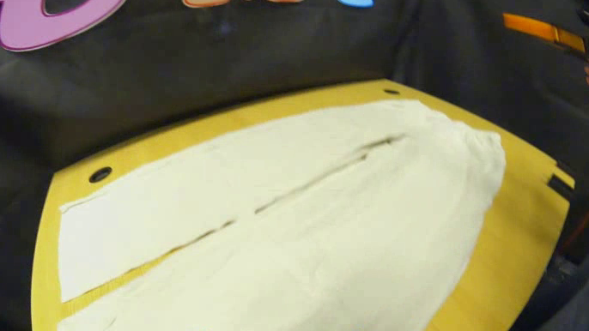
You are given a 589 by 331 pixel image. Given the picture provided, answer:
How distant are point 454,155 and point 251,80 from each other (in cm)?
48.7

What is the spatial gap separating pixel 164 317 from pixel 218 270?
0.275ft

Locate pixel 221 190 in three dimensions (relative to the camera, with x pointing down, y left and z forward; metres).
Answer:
(0.039, 0.104, 0.383)

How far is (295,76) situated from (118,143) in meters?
0.465

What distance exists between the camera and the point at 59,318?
188 millimetres

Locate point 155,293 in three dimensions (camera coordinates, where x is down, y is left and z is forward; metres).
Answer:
(0.149, 0.151, 0.237)

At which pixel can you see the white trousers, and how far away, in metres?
(282, 255), 0.282 metres

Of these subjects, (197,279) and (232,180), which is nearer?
(197,279)

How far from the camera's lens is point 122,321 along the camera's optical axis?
201 millimetres

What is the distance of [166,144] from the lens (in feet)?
1.694

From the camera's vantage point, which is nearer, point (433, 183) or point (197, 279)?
point (197, 279)

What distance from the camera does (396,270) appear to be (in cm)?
25.7

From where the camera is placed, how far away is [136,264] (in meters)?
0.268

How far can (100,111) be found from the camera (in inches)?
18.02

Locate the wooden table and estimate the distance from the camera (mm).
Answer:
(488,273), 244 mm

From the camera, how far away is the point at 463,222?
1.025ft

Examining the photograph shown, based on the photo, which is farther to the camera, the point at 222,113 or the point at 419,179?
the point at 222,113

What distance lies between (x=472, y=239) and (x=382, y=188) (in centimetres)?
15.1

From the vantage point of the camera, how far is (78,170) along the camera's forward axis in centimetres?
46.8
